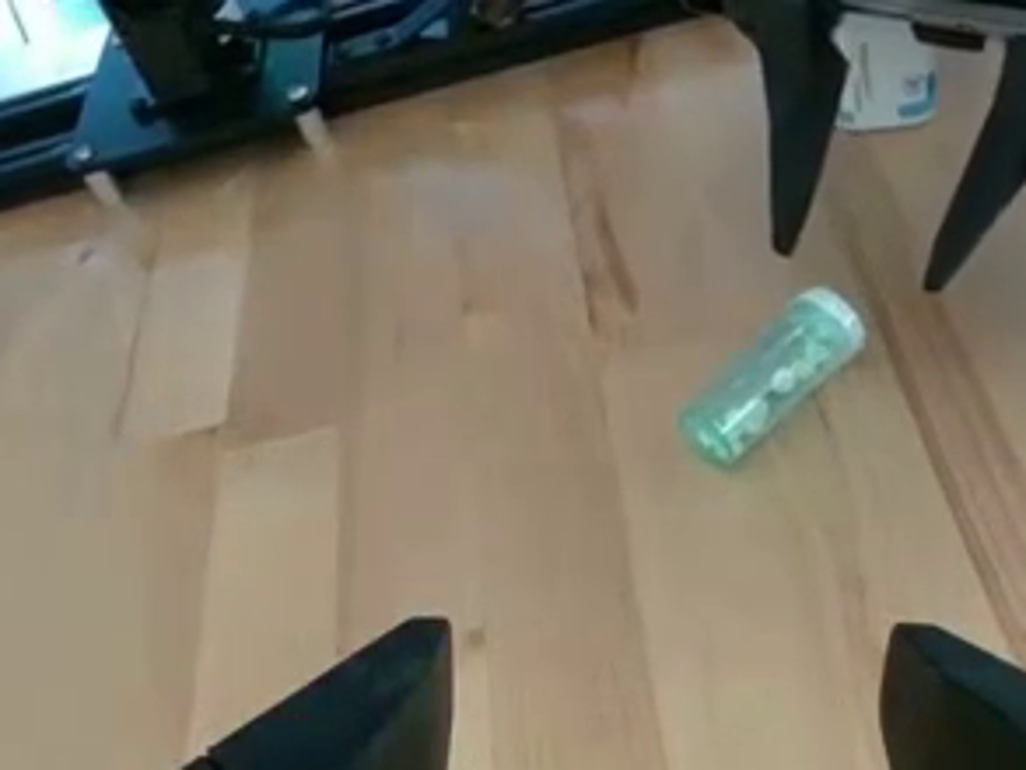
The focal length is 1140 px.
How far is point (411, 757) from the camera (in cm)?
8.5
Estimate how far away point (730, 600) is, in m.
0.328
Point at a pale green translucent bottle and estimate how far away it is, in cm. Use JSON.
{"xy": [807, 348], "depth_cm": 35.8}
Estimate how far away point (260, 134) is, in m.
0.523
